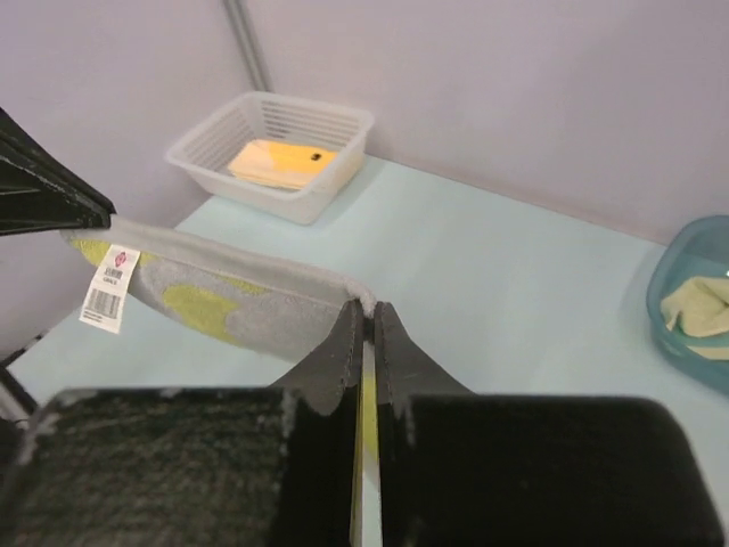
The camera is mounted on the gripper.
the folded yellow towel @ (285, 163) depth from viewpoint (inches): 36
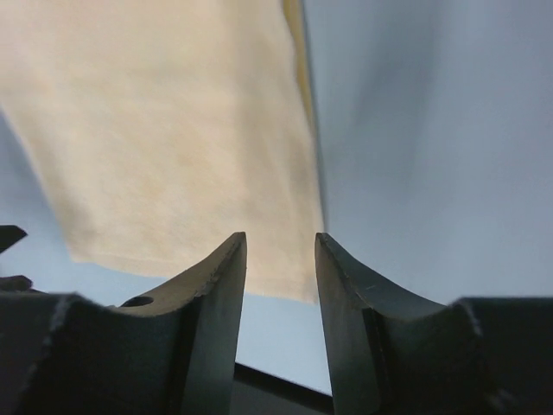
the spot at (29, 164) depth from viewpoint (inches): 12
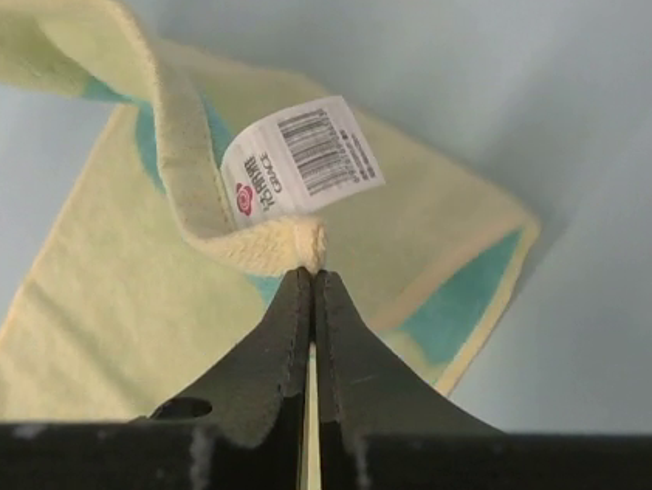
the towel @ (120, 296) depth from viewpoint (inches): 13
